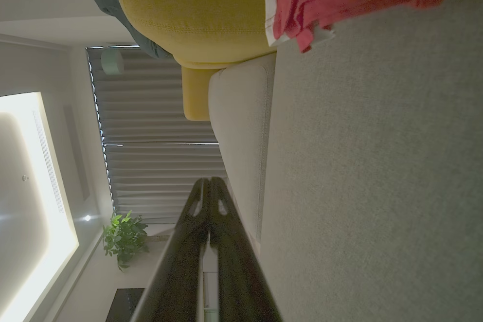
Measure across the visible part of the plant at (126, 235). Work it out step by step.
Real size ≈ 73.3 cm
Edges: (105, 253), (143, 223)
Size in pixels = √((143 − 105)² + (253 − 223)²) = 48 px
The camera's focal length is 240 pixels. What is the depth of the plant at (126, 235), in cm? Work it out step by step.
Distance from the camera = focal length × real size ÷ size in pixels = 240 × 73.3 ÷ 48 = 366.5 cm
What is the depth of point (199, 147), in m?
4.023
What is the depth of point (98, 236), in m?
4.241
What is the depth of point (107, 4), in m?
0.996
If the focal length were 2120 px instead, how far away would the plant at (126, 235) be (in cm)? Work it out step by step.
Distance from the camera = focal length × real size ÷ size in pixels = 2120 × 73.3 ÷ 48 = 3237.4 cm
